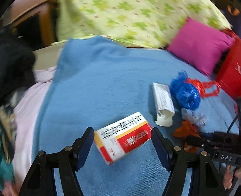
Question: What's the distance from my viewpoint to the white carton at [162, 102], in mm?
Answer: 212 millimeters

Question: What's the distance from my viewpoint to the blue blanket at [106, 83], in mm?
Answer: 285 millimeters

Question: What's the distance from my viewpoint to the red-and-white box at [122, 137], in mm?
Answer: 123 millimeters

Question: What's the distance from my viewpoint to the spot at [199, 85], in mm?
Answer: 229 millimeters

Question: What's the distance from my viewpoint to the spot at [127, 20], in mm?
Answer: 627 millimeters

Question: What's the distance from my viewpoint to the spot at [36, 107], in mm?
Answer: 208 millimeters

